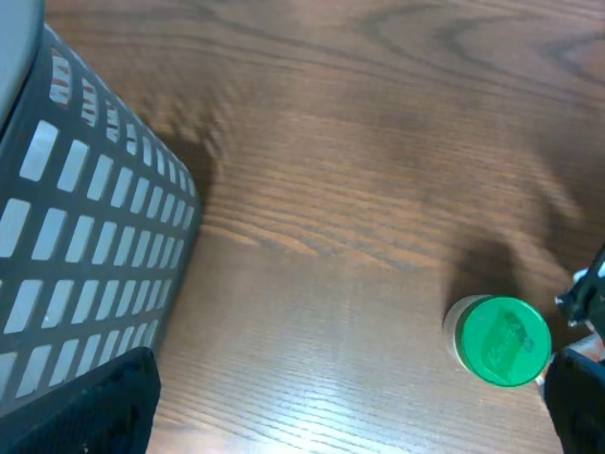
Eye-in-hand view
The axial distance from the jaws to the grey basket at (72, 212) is 11.9 centimeters.
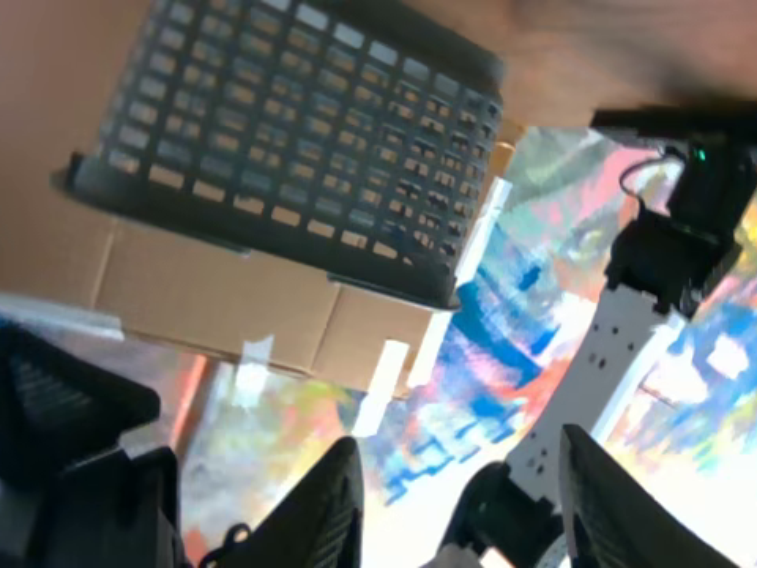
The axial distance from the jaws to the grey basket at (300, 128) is 42.7 centimeters.
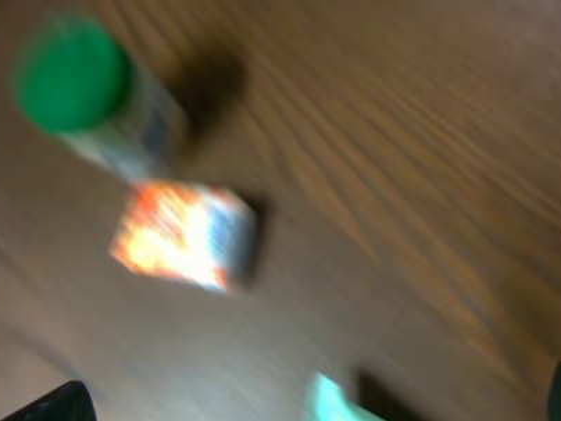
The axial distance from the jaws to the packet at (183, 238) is 16.9 centimeters.
